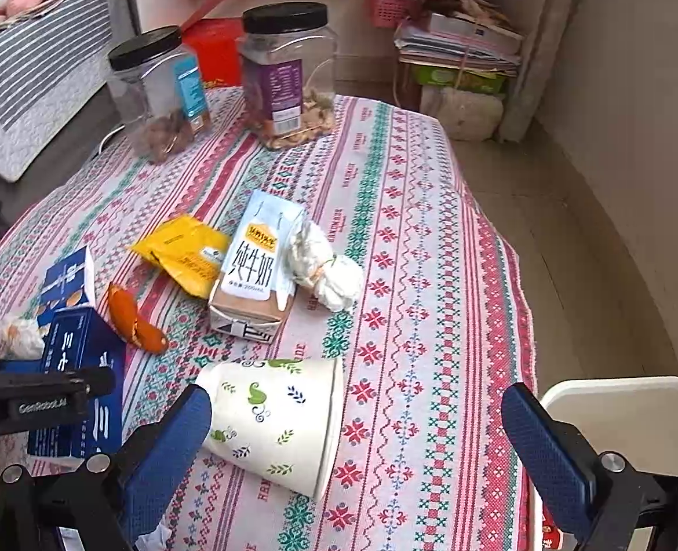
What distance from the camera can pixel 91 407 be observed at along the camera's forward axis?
167 mm

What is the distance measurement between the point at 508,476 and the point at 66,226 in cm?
49.2

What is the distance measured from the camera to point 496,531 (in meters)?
0.16

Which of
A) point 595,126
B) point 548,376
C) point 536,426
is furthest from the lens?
point 595,126

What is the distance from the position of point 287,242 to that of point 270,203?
37 millimetres

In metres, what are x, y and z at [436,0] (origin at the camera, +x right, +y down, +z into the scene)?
(0.230, -0.696, 0.677)

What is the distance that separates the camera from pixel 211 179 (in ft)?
1.21

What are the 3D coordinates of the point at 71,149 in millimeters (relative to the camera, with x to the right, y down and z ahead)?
(-709, -338, 701)

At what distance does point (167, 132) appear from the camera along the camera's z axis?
0.38 metres

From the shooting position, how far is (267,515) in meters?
0.18

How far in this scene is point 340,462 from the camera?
198 mm

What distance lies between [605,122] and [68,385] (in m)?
0.95

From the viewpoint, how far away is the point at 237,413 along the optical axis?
170 mm

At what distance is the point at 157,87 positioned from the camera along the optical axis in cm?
32.3

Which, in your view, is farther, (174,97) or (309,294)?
(174,97)

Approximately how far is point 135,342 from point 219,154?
252 millimetres

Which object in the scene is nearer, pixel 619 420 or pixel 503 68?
pixel 619 420

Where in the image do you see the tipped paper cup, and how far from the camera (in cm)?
[277,421], 16.7 cm
